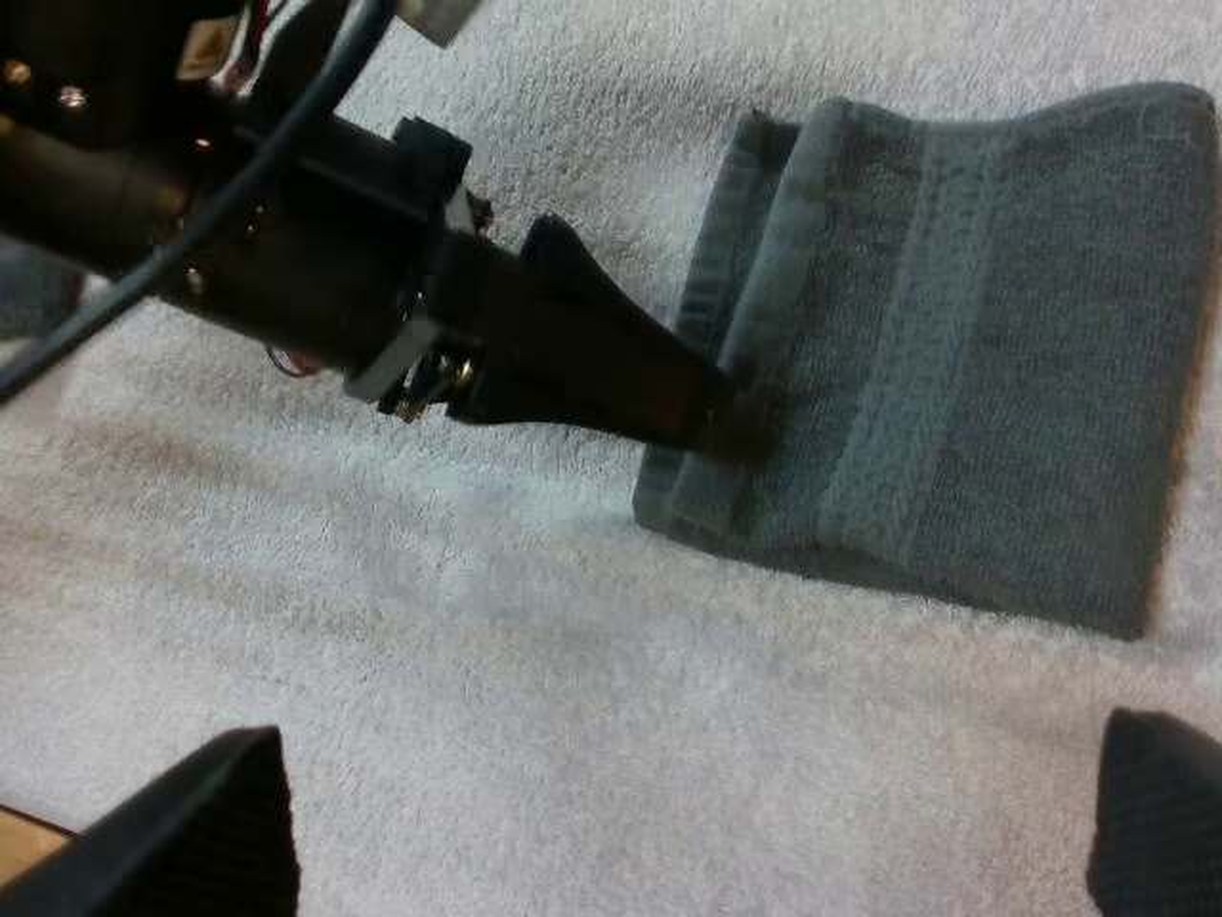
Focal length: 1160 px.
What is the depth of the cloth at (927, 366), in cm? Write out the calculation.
Physical size ≈ 14.2 cm
Edges: (884, 585), (976, 124)
Size in the image = √((976 - 884)² + (585 - 124)²) = 470 px
Depth = focal length × physical size / size in the image = 1160 × 14.2 / 470 = 35.0 cm
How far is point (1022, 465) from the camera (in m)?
0.33
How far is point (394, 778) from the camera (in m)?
0.40
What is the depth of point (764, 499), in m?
0.36
